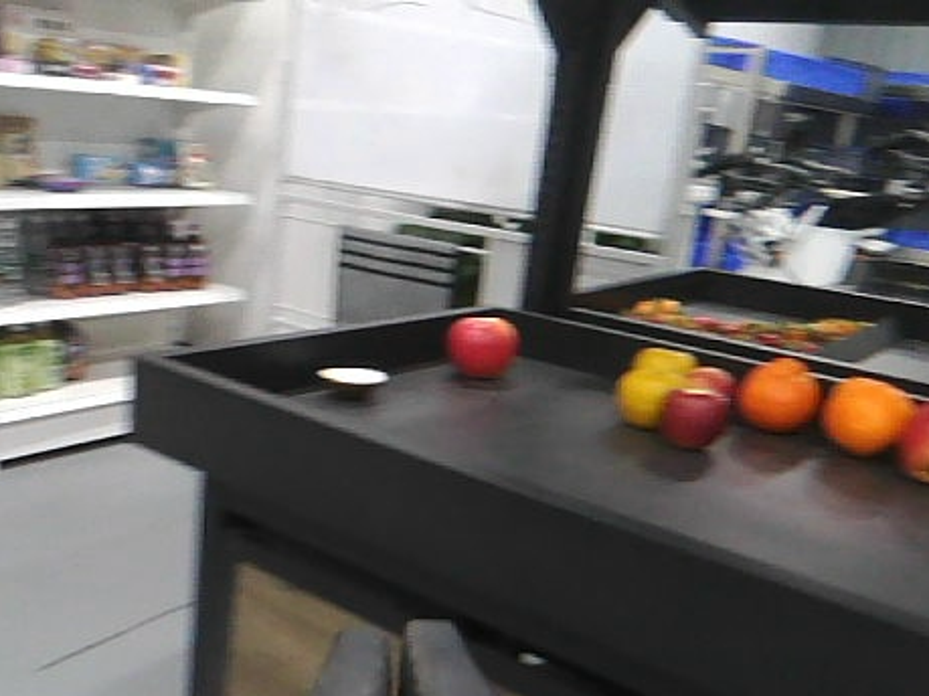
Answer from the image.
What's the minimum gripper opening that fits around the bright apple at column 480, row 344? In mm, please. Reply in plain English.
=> The bright apple at column 480, row 344 measures 101 millimetres across.
